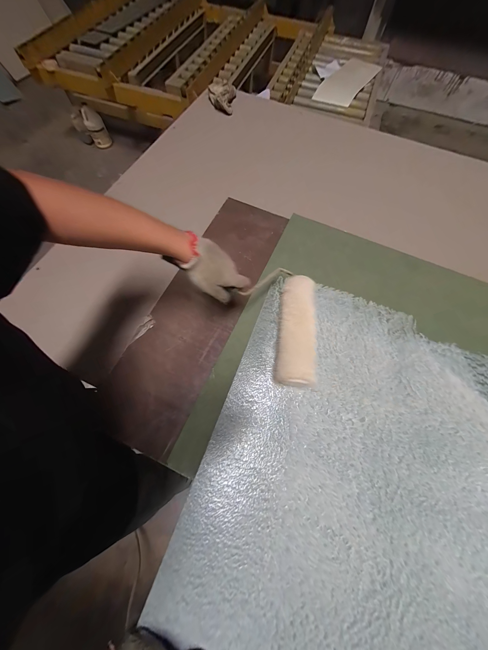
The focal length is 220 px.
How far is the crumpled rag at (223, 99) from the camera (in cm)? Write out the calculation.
Endpoints: (225, 79), (225, 114)
Physical span: about 13.8 cm
Span in pixels = 114 - 79 = 35 px
Depth = focal length * physical span / span in pixels = 220 * 13.8 / 35 = 86.7 cm
